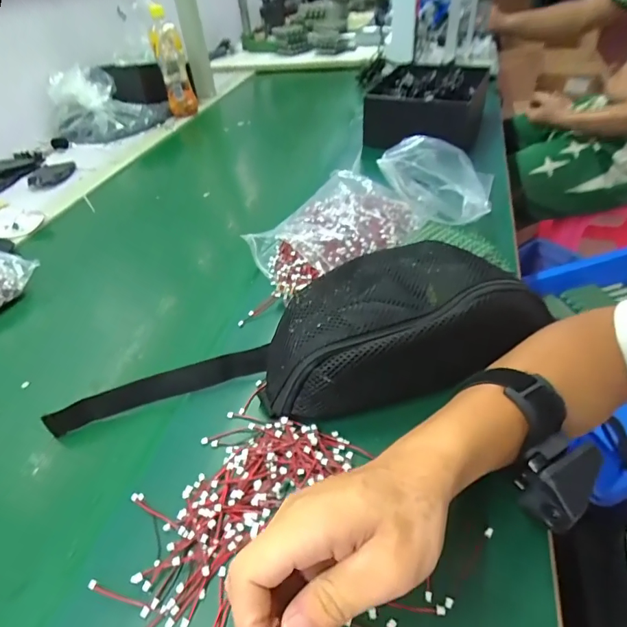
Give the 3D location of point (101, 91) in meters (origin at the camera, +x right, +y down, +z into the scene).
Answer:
(-0.497, -0.521, 1.004)

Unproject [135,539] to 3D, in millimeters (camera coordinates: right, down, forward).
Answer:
(-124, 157, 297)

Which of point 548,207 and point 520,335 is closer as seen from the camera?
point 520,335

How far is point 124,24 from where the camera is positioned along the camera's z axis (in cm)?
116.6

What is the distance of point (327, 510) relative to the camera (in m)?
0.197

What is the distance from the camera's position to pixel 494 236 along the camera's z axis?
1194 millimetres

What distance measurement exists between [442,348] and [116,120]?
1002 millimetres

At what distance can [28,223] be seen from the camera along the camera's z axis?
66.6 centimetres

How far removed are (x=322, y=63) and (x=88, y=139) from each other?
863mm

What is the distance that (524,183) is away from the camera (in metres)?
1.148

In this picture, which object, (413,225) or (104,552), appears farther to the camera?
(413,225)

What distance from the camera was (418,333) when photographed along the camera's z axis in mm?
328

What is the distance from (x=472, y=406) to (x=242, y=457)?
6.81 inches

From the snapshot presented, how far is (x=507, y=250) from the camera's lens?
1.206m

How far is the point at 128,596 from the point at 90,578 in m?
0.036

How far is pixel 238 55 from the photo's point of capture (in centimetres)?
170.3

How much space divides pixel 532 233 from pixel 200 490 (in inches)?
50.11

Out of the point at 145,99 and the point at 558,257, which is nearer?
the point at 145,99

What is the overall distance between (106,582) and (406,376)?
247mm

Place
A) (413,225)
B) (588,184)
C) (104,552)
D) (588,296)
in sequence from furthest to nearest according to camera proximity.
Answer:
1. (588,184)
2. (588,296)
3. (413,225)
4. (104,552)

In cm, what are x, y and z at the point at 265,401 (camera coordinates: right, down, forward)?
(-4.0, 7.5, 36.3)

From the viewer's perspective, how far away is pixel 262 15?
1.416 meters

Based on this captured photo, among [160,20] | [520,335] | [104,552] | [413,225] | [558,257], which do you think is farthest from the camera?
[558,257]
